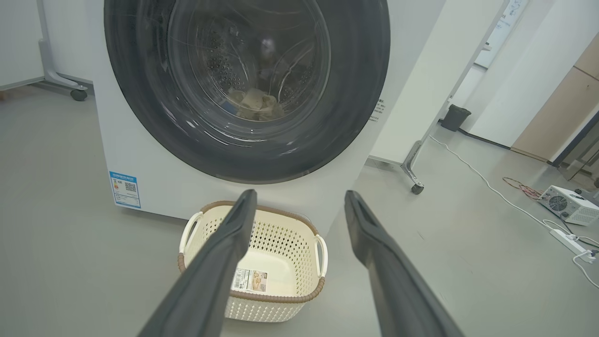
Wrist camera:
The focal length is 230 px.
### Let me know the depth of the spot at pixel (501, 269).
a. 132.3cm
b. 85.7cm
b

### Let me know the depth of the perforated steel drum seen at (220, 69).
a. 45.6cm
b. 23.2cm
a

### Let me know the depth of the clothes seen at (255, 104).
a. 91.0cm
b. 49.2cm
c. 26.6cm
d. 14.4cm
b

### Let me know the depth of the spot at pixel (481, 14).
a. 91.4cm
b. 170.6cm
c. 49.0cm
a

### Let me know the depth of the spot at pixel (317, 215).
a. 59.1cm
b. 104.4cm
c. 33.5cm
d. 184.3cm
a

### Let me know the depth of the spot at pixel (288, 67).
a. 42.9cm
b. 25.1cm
a

